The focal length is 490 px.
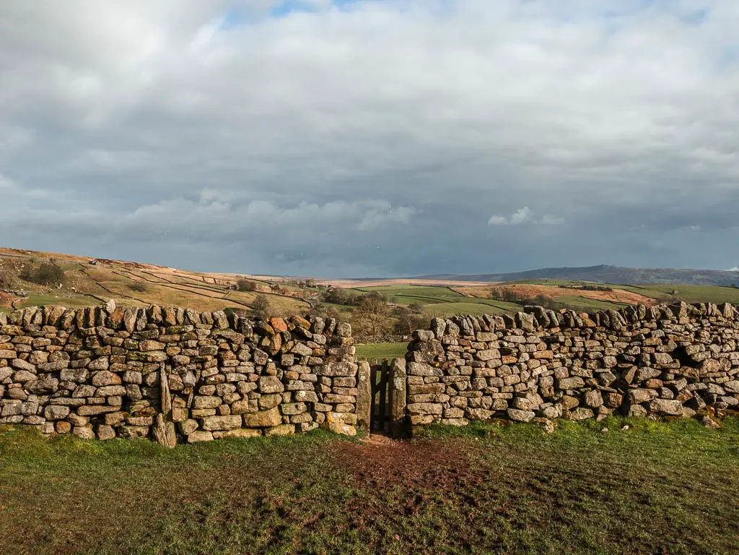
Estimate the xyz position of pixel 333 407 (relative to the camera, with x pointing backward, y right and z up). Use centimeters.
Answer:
(-1341, -97, -354)

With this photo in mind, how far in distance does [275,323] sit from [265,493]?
498 cm

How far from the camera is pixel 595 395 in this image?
1464 cm

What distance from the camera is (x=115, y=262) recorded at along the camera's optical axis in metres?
64.2

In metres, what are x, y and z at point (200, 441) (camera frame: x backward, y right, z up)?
(-12.22, -4.19, -4.06)

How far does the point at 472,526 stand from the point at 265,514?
135 inches

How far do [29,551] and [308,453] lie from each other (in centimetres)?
571

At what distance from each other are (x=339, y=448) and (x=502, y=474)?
12.7 ft

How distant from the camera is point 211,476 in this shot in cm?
1016

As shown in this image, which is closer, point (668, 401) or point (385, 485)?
point (385, 485)

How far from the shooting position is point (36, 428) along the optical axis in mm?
11680

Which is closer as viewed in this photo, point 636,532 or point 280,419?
point 636,532

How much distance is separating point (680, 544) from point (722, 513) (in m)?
1.71

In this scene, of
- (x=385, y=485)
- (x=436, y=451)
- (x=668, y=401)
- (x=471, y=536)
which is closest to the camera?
(x=471, y=536)

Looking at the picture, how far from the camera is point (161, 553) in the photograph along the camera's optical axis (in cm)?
707

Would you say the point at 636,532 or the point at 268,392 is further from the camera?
the point at 268,392

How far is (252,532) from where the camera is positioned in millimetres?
7695

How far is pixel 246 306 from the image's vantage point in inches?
1801

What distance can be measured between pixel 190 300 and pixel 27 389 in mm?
34409

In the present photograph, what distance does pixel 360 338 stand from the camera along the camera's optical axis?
35781 millimetres

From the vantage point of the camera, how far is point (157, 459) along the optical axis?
1113 cm

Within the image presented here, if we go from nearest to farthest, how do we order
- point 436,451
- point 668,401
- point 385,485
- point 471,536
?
point 471,536, point 385,485, point 436,451, point 668,401

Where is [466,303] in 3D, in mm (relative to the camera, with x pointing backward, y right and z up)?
(-62281, 12248, -3324)
